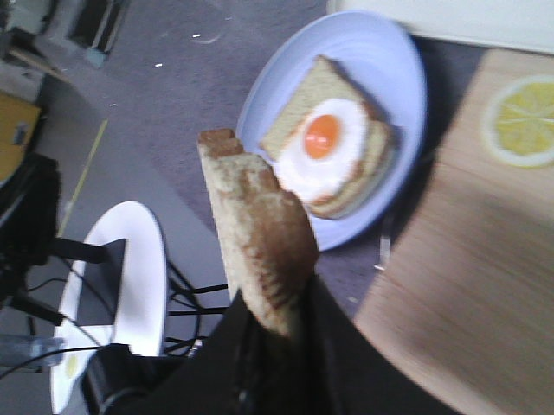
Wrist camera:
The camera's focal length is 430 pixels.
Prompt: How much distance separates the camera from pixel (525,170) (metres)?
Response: 0.251 m.

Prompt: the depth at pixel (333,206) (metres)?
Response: 0.332 m.

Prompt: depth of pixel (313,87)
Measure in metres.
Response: 0.389 m.

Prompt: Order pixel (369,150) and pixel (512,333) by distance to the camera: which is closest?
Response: Pixel (512,333).

